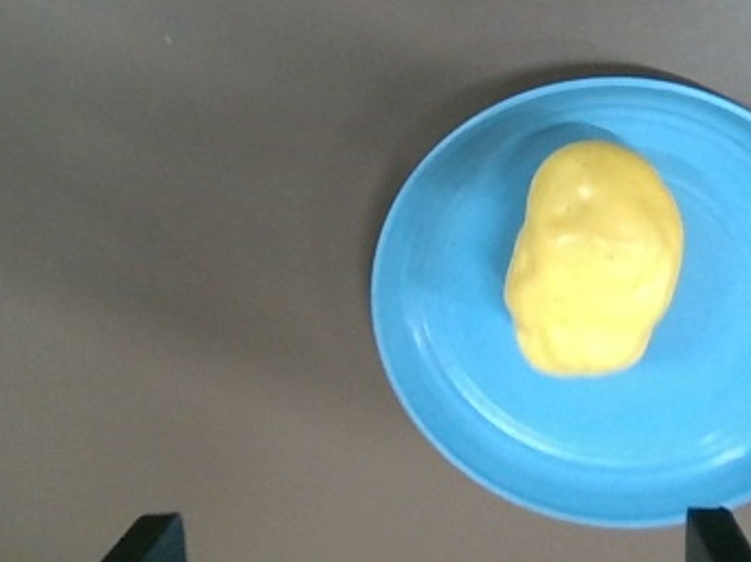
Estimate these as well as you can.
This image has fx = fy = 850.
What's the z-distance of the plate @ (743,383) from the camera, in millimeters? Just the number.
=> 357
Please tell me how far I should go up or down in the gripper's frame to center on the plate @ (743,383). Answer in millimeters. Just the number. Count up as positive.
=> -33
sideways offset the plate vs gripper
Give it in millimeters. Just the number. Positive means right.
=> 118
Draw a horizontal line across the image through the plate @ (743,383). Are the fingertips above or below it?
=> below
